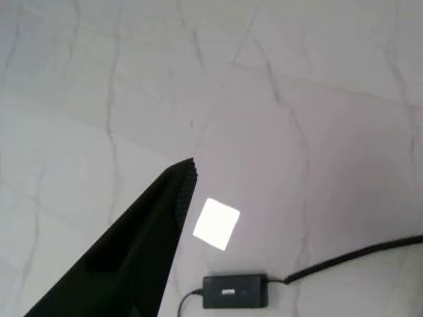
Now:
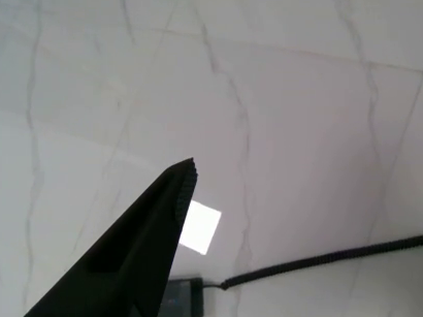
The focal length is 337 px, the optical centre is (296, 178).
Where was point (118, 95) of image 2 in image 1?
[191, 116]
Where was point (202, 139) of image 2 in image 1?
[267, 160]
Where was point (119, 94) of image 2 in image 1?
[192, 115]
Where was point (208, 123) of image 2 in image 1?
[273, 146]
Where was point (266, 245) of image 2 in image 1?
[322, 250]
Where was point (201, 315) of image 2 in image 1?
[266, 304]
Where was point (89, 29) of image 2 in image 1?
[163, 56]
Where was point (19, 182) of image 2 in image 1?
[101, 185]
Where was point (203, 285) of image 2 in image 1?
[268, 280]
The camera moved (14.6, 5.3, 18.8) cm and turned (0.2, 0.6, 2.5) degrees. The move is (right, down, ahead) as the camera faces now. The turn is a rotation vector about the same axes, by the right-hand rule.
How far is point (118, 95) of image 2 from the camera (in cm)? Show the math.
Match in image 1: (191, 116)
Lens distortion: small
Without the rotation = (191, 116) rotated by (-0.2, -0.6, -2.5) degrees = (185, 122)
Shift in x = 185 − 118 = 67 px
Pixels from centre = 185 − 296 = -111 px
Depth = (focal length × move right − pixels from centre × move ahead) / shift = (337 × 14.6 − (-111) × 18.8) / 67 = (4920.2 − (-2086.8)) / 67 = 7007 / 67 = 104.6 cm
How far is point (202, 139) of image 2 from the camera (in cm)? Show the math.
Match in image 1: (267, 160)
Lens distortion: small
Without the rotation = (267, 160) rotated by (-0.2, -0.6, -2.5) degrees = (263, 163)
Shift in x = 263 − 202 = 61 px
Pixels from centre = 263 − 296 = -33 px
Depth = (focal length × move right − pixels from centre × move ahead) / shift = (337 × 14.6 − (-33) × 18.8) / 61 = (4920.2 − (-620.4)) / 61 = 5540.6 / 61 = 90.8 cm
